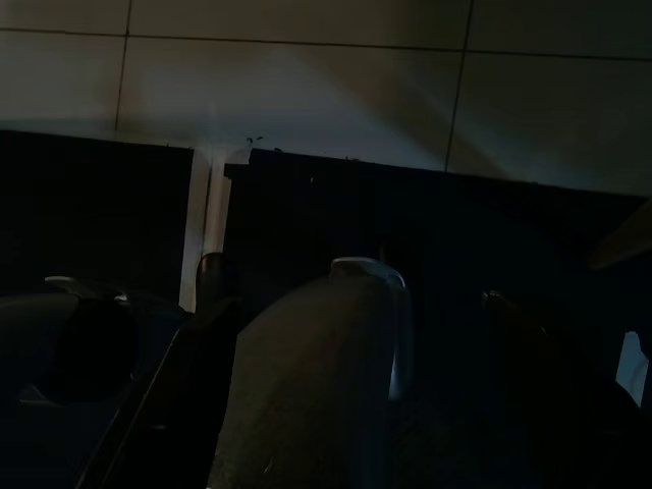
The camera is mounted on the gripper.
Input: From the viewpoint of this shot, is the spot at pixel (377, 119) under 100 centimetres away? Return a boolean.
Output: True
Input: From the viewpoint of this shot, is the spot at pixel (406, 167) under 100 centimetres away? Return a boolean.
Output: True
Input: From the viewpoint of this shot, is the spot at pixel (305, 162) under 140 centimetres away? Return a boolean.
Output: True
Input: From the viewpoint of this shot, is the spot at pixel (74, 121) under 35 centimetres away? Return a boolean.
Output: False
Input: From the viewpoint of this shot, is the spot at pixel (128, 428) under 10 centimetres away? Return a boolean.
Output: True
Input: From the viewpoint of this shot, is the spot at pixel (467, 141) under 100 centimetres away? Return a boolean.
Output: True
